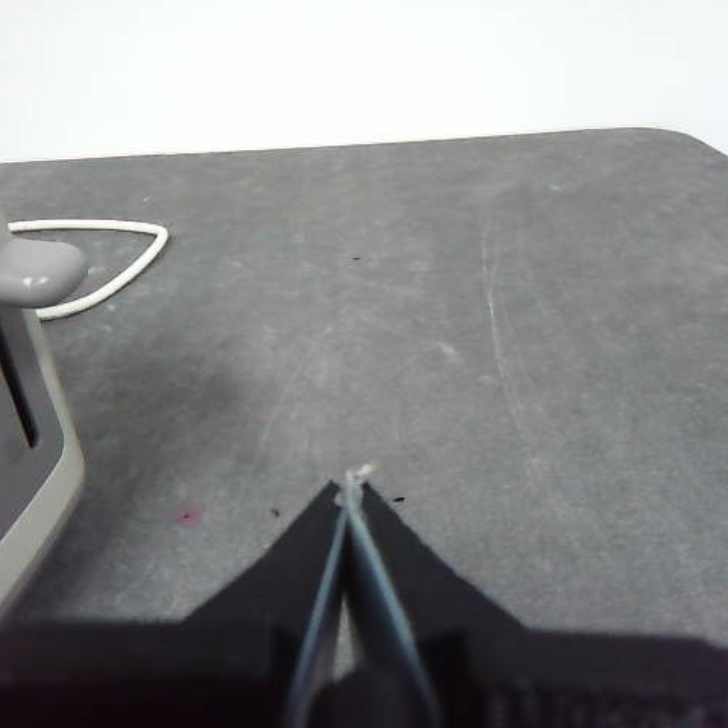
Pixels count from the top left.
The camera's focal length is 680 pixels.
Q: Please report the distance between the fingertips and the grey button.
[1] 4.0 centimeters
[2] 7.1 centimeters
[3] 12.4 centimeters
A: [3] 12.4 centimeters
